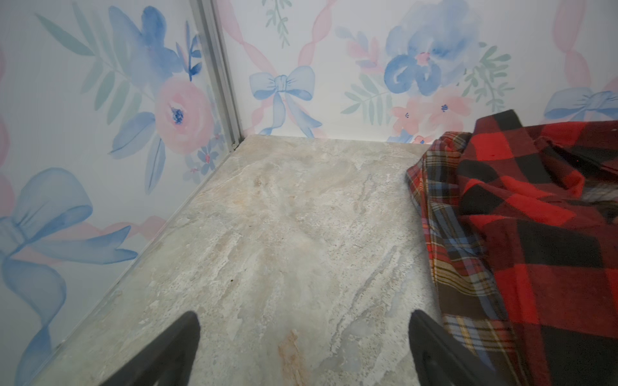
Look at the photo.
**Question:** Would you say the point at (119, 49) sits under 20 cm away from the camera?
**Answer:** no

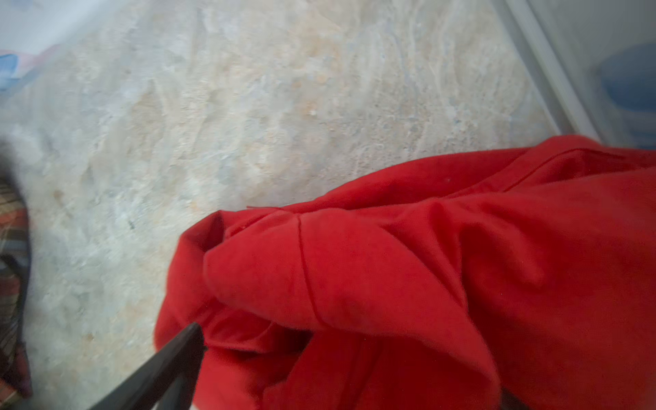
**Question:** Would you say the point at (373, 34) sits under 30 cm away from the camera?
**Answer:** yes

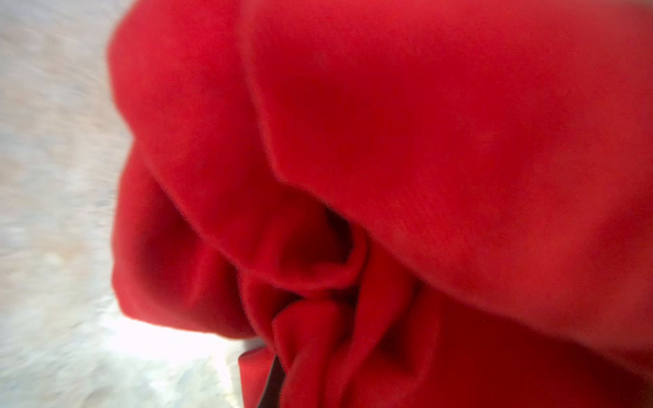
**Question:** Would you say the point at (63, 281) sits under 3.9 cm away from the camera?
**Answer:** no

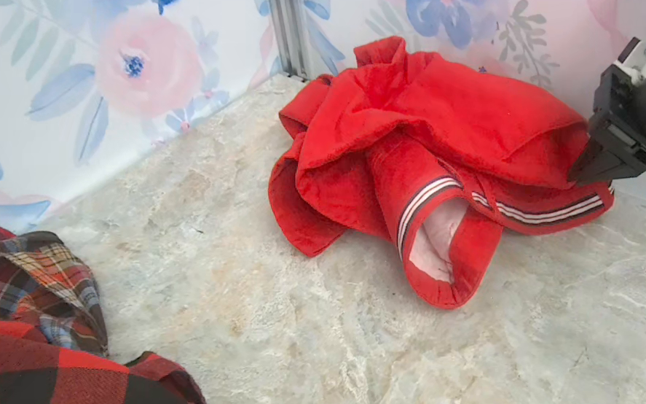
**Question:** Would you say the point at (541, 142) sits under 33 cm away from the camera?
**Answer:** no

